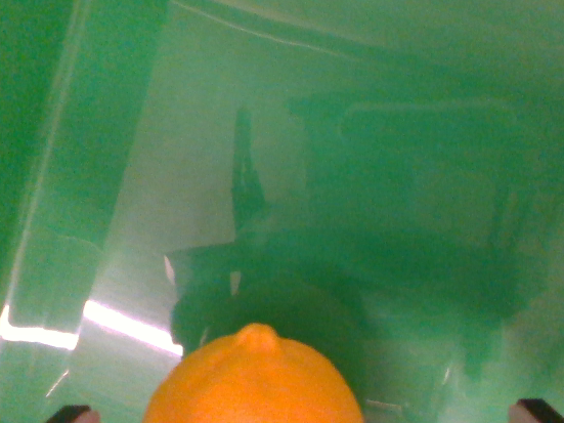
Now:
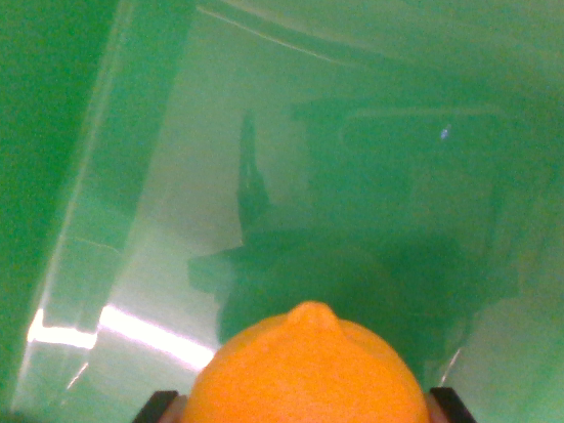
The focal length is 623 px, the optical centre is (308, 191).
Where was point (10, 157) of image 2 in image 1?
out of view
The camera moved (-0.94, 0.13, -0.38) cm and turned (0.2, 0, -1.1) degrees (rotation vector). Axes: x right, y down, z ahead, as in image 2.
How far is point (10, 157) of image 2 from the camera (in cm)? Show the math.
Same point in image 1: out of view, so can't triangulate
Depth by eye: about 14.9 cm
